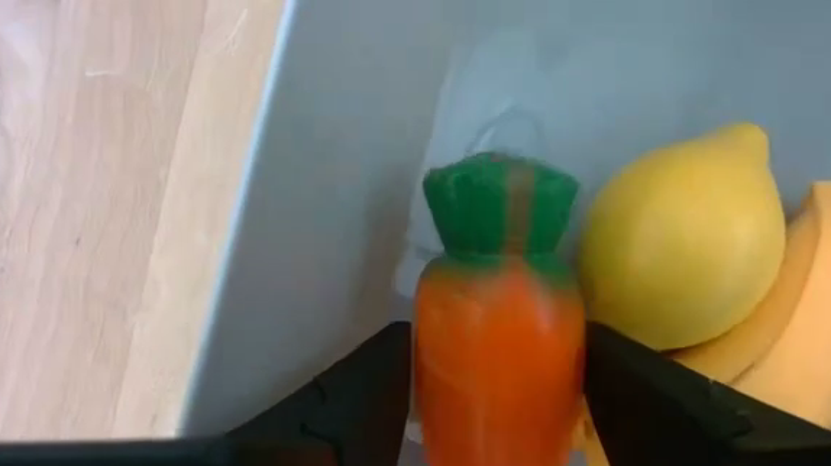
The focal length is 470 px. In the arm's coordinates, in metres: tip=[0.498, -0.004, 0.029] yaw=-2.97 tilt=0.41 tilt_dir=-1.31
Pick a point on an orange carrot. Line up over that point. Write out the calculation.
Orange carrot: pixel (495, 384)
Spot straight below the gripper: (500, 346)
Gap right in the image: about -0.002 m
Gap up in the image: about -0.004 m
Image right, in the arm's axes = (cos(yaw), sin(yaw)) = (cos(-2.97), sin(-2.97)) = (-0.985, -0.171)
Image up, in the arm's axes = (-sin(yaw), cos(yaw)) = (0.171, -0.985)
Move = gap right * image right + gap up * image up = -0.002 * (-0.985, -0.171) + (-0.004) * (0.171, -0.985) = (0.001, 0.004) m
Target = tip + move = (0.498, -0.004) + (0.001, 0.004) = (0.499, 0.000) m
Distance to move = sqrt(0.001^2 + 0.004^2) = 0.004 m
Lined up already (within 0.02 m)? 0.004 < 0.02, so yes
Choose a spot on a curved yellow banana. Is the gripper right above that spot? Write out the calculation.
Curved yellow banana: pixel (821, 313)
Spot straight below the gripper: (500, 346)
Gap right in the image: about 0.071 m
Gap up in the image: about 0.008 m
Image right, in the arm's axes = (cos(yaw), sin(yaw)) = (cos(-2.97), sin(-2.97)) = (-0.985, -0.171)
Image up, in the arm's axes = (-sin(yaw), cos(yaw)) = (0.171, -0.985)
Move = gap right * image right + gap up * image up = 0.071 * (-0.985, -0.171) + 0.008 * (0.171, -0.985) = (-0.069, -0.020) m
Target = tip + move = (0.498, -0.004) + (-0.069, -0.020) = (0.429, -0.024) m
Distance to move = sqrt((-0.069)^2 + (-0.020)^2) = 0.072 m
Lined up (within 0.02 m)? 0.072 >= 0.02, so no
